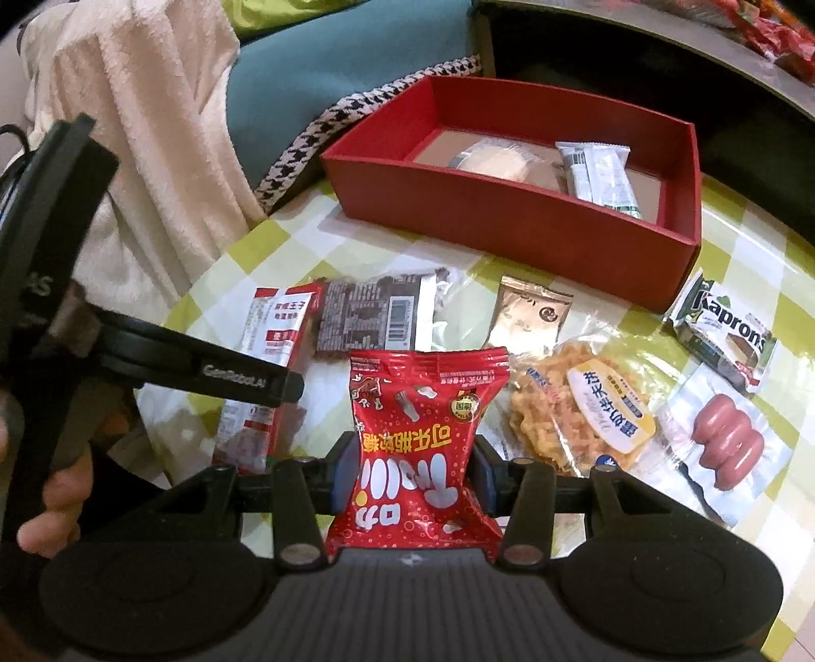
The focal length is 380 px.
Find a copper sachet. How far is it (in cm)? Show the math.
Pixel: (530, 316)
Edge pixels: (494, 310), (560, 329)
Apparent span = √((560 − 494)² + (329 − 310)²) = 69 px
Physical span ≈ 4.6 cm
Distance from the camera = focal length × physical span / apparent span = 380 × 4.6 / 69 = 25.3 cm
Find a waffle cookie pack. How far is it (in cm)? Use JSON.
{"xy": [581, 413], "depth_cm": 17.5}
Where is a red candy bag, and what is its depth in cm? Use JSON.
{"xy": [423, 438], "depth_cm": 13.7}
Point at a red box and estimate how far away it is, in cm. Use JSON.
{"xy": [510, 224], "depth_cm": 24.1}
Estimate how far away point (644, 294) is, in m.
0.219
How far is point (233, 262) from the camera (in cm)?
33.9
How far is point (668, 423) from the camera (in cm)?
18.3
